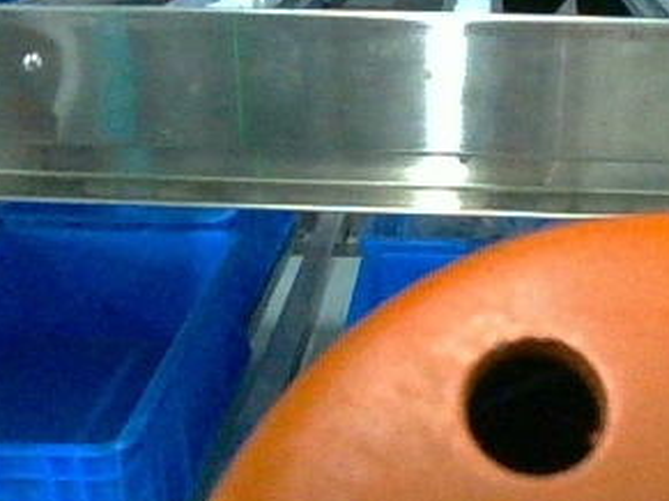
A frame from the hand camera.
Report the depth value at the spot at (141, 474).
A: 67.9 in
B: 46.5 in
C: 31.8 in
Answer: C
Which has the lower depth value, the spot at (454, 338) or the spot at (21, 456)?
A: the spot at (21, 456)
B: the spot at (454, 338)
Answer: B
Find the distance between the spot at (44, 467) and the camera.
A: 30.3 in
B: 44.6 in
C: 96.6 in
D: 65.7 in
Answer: A
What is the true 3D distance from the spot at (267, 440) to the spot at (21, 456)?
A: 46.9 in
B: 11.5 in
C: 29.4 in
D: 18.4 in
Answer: C
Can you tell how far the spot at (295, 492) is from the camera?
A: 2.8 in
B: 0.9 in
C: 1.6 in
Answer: A
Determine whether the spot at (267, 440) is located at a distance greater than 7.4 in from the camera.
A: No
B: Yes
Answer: A
